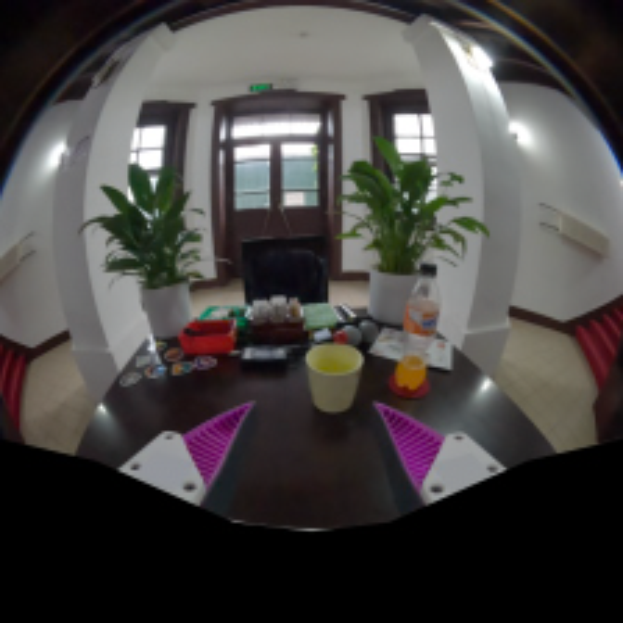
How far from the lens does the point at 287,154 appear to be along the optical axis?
3.065 meters

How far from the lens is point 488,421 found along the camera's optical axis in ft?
0.894

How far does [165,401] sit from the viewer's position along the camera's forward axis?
0.325 m

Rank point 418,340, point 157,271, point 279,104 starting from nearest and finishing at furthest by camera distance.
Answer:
1. point 418,340
2. point 157,271
3. point 279,104

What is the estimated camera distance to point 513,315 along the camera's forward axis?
2162 millimetres

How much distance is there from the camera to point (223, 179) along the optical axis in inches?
116.81

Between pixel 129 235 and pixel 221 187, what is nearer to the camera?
pixel 129 235

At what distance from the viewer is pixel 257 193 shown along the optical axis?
321.8 cm

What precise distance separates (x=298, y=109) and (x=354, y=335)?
3915mm

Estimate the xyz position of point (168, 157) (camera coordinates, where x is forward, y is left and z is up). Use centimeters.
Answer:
(249.5, 210.2, 222.1)

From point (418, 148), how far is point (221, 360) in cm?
381.7

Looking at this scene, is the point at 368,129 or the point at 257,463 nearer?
the point at 257,463

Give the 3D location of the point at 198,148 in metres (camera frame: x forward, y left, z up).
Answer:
(2.545, 1.599, 2.259)

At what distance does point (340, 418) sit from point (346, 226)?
11.212 ft

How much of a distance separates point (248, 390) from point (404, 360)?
10.16 inches

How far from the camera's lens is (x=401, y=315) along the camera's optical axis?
645mm

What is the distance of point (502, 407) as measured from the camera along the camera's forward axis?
0.960 feet

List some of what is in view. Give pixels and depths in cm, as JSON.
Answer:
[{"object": "dark table", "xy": [307, 479], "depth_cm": 22.5}, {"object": "dark wooden door", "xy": [279, 168], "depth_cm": 312.8}, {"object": "red container", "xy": [207, 337], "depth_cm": 47.1}, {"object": "yellow-green cup", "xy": [335, 376], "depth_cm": 29.6}]
